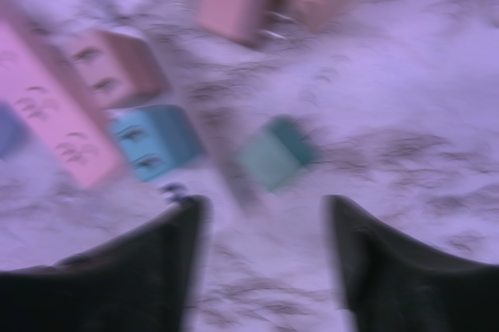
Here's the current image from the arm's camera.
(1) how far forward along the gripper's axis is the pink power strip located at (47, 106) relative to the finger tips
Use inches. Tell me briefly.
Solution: 4 in forward.
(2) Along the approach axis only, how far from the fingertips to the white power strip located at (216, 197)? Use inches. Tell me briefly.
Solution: Roughly 2 in ahead of the tips.
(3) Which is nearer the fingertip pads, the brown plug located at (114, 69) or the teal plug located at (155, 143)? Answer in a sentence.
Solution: The teal plug sits closer.
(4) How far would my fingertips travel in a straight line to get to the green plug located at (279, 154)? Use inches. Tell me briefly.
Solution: Looks like 3 in.
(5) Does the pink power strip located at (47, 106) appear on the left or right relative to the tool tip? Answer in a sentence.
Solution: I'd say left.
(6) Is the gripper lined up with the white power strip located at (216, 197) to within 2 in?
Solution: no
